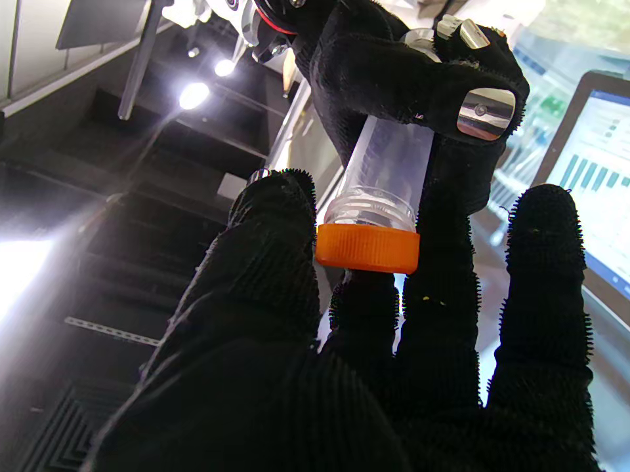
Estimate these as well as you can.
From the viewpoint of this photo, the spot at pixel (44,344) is 245 centimeters away.
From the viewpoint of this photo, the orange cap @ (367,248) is 12 centimeters away.
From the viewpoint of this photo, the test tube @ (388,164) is 14 centimeters away.
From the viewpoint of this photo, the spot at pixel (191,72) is 458 centimeters away.
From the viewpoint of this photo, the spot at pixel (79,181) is 363 centimeters away.
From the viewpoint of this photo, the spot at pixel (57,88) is 382 centimeters away.
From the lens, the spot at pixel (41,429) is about 179 centimeters away.
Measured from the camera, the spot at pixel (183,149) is 467 centimeters away.
